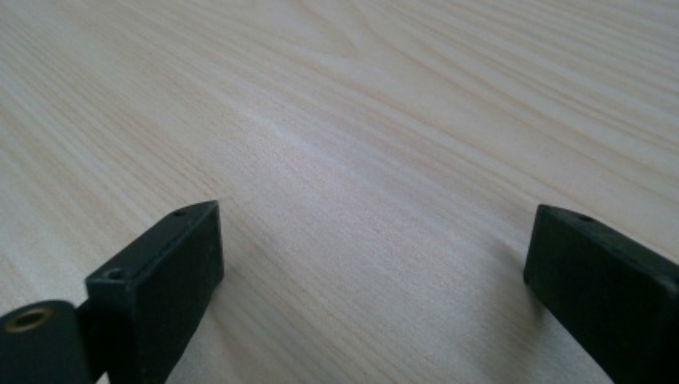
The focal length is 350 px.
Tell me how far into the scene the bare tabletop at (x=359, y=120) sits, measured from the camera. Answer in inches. Roughly 5.0 in.
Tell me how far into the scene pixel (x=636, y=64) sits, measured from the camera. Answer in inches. Roughly 5.5 in.
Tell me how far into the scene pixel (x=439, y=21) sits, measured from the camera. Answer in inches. Roughly 6.0 in.
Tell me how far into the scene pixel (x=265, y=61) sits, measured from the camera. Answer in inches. Roughly 5.6 in.
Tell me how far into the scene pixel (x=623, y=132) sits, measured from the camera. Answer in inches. Roughly 4.9 in.
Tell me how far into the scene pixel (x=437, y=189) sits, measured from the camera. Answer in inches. Roughly 4.5 in.
